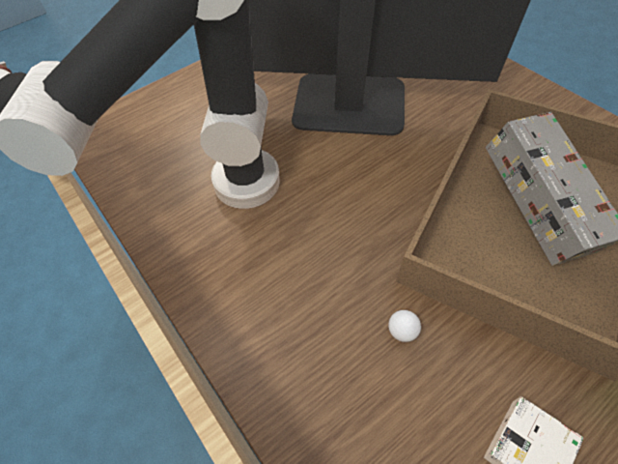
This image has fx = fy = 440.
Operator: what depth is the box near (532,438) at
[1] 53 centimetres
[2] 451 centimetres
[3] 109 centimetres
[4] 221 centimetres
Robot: 1
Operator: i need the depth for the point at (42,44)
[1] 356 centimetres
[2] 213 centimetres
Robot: 2
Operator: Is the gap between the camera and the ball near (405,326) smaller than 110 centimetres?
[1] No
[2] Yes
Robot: 2
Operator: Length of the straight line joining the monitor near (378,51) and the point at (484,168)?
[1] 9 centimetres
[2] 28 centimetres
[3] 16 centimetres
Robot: 2
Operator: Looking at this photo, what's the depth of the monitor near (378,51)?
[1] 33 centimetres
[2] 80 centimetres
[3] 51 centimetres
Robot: 2
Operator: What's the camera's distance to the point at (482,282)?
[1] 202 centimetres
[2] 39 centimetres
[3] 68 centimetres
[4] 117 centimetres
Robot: 3
